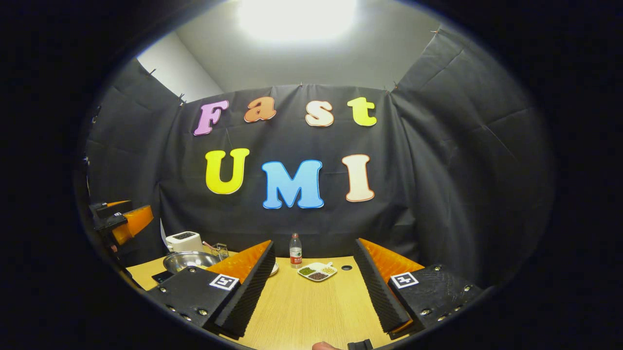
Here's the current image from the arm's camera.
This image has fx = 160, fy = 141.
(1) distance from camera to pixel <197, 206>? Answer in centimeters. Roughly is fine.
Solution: Maybe 83 centimeters.
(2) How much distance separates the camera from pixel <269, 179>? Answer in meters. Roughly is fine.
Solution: That's 0.90 meters.
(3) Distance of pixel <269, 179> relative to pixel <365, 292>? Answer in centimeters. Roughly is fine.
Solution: Straight line: 82 centimeters.
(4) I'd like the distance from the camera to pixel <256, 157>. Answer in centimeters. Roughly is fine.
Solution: Close to 92 centimeters.
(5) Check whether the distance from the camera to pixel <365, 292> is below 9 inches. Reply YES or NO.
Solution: NO
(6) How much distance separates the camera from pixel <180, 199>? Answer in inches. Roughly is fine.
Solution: Depth: 31 inches.
